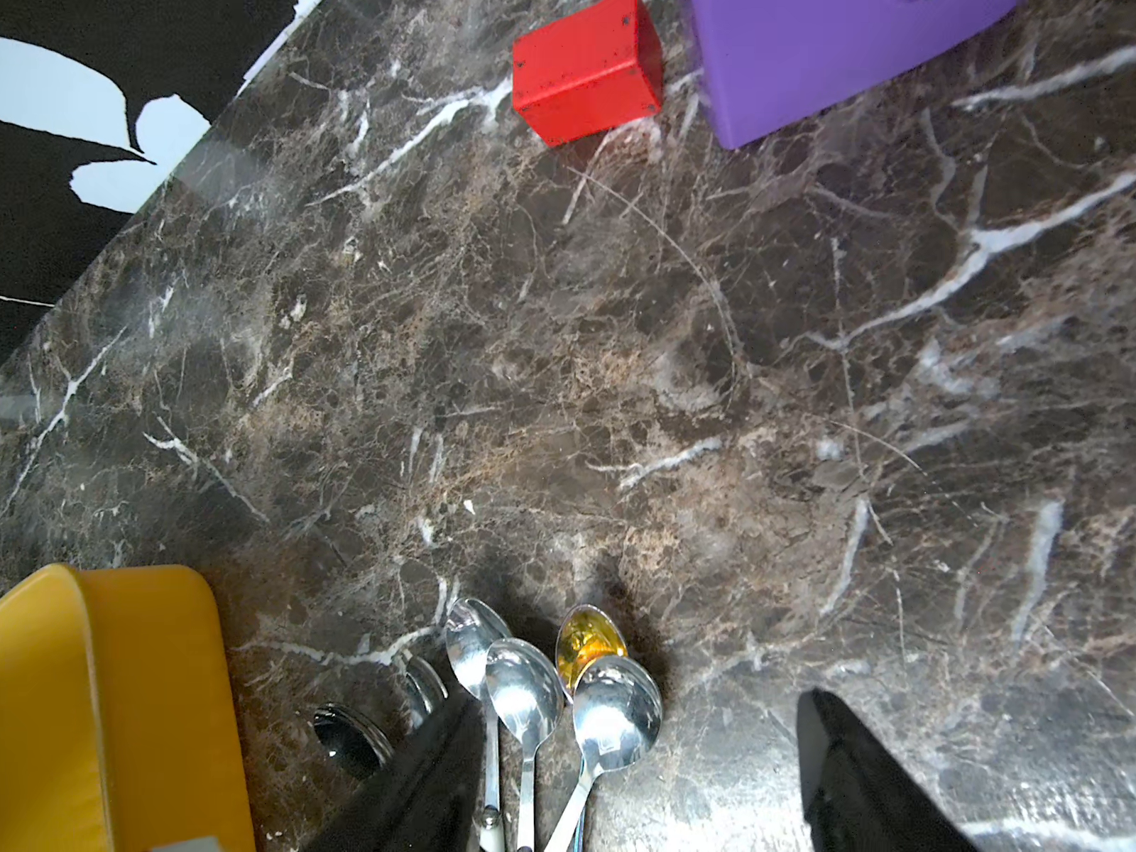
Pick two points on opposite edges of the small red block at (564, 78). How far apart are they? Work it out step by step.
Physical size ≈ 6.5 cm
Edge pixels: (512, 95), (661, 47)
Size in the image = sqrt((661 - 512)^2 + (95 - 47)^2) = 157 px
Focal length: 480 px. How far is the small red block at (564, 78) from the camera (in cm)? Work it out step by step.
Distance = focal length * physical size / size in the image = 480 * 6.5 / 157 = 19.9 cm
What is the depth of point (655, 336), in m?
0.205
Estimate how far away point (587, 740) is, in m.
0.184
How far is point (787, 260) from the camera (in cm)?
18.5
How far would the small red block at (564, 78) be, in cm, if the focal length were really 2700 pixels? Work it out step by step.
Distance = focal length * physical size / size in the image = 2700 * 6.5 / 157 = 111.8 cm
